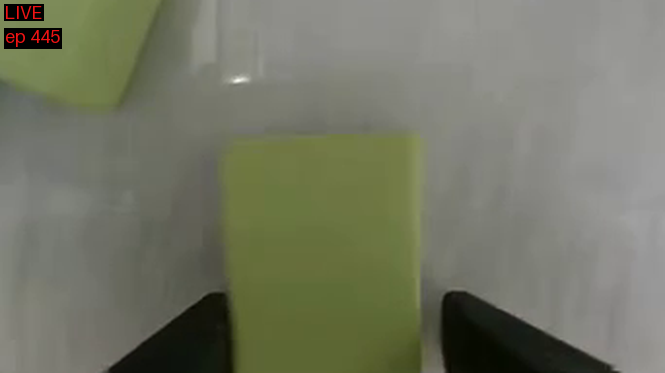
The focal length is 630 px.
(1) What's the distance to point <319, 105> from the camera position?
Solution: Maybe 4.3 inches.
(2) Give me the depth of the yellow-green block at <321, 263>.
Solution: 3.6 inches.
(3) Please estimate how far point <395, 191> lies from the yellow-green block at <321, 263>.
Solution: Estimated: 0.6 inches.
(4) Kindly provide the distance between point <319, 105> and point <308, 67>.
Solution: 0.3 inches
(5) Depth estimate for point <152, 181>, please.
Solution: Around 4.3 inches.
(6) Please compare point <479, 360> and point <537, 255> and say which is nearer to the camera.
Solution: The closer one is point <479, 360>.
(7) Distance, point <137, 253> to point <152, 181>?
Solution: It comes to 0.5 inches.
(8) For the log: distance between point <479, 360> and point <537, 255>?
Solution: Roughly 1.2 inches.
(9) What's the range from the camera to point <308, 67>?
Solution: Looks like 4.3 inches.
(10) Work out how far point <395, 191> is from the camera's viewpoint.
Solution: Approximately 3.6 inches.
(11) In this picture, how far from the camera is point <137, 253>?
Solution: That's 4.3 inches.
